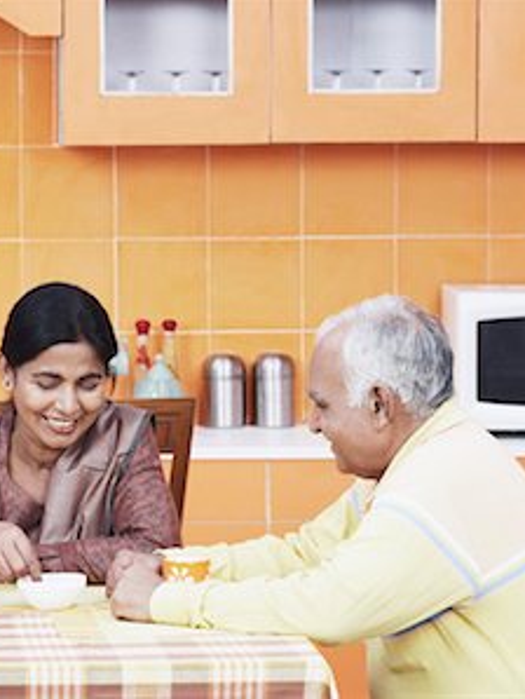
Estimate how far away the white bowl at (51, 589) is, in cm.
347.5
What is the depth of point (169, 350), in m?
6.312
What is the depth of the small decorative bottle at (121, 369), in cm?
636.2
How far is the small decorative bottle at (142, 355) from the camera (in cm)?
630.7
